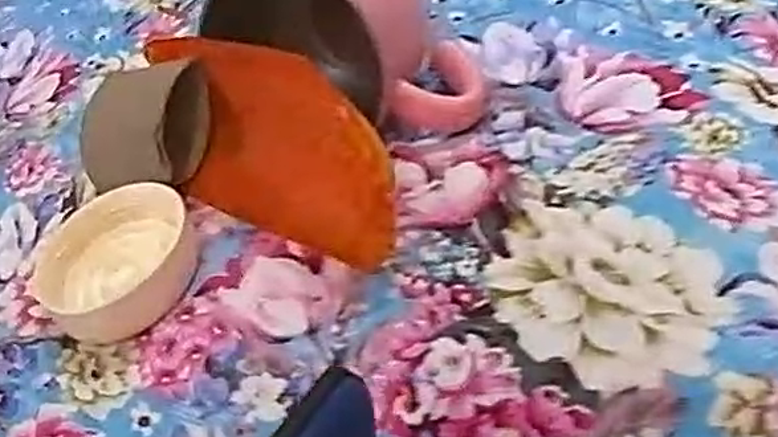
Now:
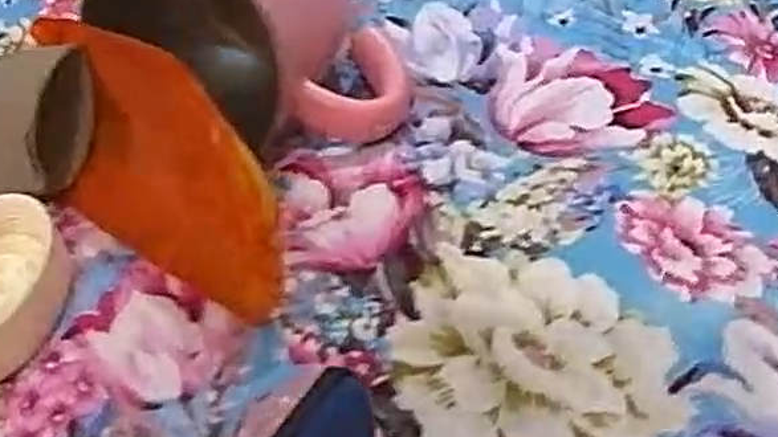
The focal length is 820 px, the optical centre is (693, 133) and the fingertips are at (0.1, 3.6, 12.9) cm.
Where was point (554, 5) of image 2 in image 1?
[604, 20]
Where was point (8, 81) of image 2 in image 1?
[129, 93]
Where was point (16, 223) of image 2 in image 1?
[146, 207]
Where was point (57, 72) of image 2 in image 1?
[180, 81]
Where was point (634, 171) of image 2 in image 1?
[680, 141]
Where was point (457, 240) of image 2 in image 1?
[539, 197]
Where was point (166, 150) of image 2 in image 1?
[285, 138]
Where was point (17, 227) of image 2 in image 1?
[147, 210]
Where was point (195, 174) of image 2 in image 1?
[315, 154]
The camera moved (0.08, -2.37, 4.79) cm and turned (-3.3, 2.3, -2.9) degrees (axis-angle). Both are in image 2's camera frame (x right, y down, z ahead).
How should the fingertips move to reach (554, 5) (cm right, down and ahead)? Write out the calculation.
Same point in image 1: (604, 20)
Lens distortion: small
With the camera's turn undone = (604, 20) rotated by (3.3, -2.3, 2.9) degrees = (577, -35)
Parallax in y = -35 − 5 = -40 px
Pixels from centre = -35 − 133 = -168 px
Depth = (focal length × move down − pixels from centre × move ahead) ÷ parallax = (820 × (-2.37) − (-168) × 4.79) ÷ (-40) = (-1943.4 − (-804.72)) ÷ (-40) = -1138.68 ÷ (-40) = 28.5 cm
Right of the camera = (x − centre x) × depth ÷ focal length = (554 − 693) × 28.5 ÷ 820 = -4.8 cm
Down from the camera = (y − centre y) × depth ÷ focal length = (5 − 133) × 28.5 ÷ 820 = -4.4 cm
Offset = (right, down, depth) − fingertips = (-4.8, -4.4, 28.5) − (0.1, 3.6, 12.9) = (-4.9, -8.0, 15.6) cm
Between the fingers? no
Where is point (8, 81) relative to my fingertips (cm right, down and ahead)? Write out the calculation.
Same point in image 1: (129, 93)
Lens distortion: too large to triangulate
Depth ≈ 18.7 cm
Right of the camera ≈ -21.3 cm
Down from the camera ≈ -1.6 cm
Offset = (right, down, depth) − fingertips = (-21.3, -1.6, 18.7) − (0.1, 3.6, 12.9) = (-21.4, -5.2, 5.8) cm
Between the fingers? no
